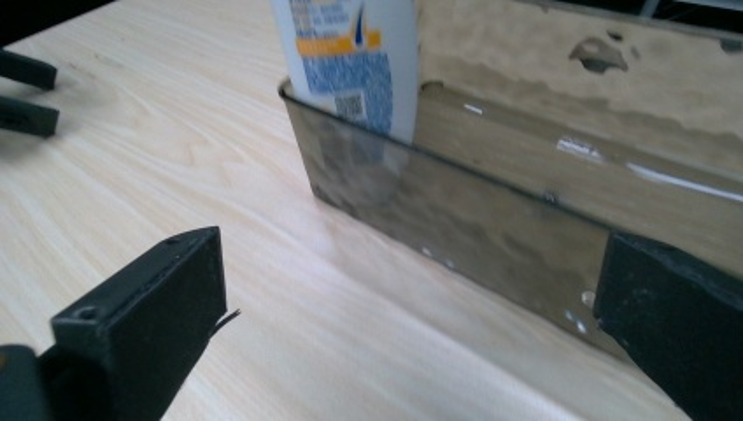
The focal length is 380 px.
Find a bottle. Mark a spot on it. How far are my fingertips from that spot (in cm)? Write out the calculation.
Where the fingertips would meet: pixel (401, 232), depth ≈ 11.2 cm
Bottle: pixel (351, 60), depth ≈ 16.5 cm
Ahead = object depth - fingertip depth = 16.5 - 11.2 = 5.3 cm
Right of the fingertips ≈ -1.7 cm
Down from the fingertips ≈ -7.1 cm
Total distance = √(ahead² + right² + down²) = √(5.3² + (-1.7)² + (-7.1)²) = 9.0 cm
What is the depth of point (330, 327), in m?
0.189
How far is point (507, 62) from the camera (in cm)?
26.6
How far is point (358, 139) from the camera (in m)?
0.172
